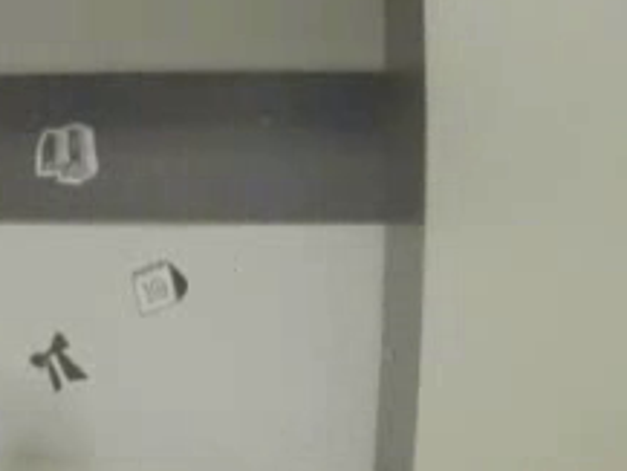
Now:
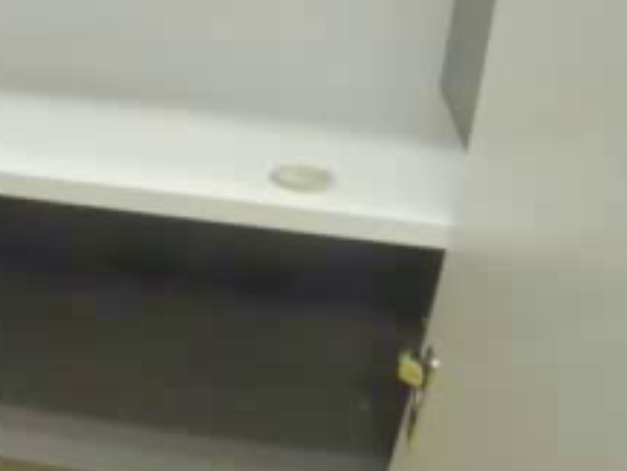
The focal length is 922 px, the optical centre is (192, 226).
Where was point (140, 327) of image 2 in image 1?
out of view
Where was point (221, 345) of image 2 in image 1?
out of view
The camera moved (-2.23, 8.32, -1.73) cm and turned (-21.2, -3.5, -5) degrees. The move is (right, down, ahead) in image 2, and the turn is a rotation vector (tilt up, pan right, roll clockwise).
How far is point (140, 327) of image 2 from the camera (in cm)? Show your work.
Match in image 1: out of view, so can't triangulate
Estimated depth ≈ 72.0 cm
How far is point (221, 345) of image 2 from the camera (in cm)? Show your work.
Match in image 1: out of view, so can't triangulate
Estimated depth ≈ 71.1 cm
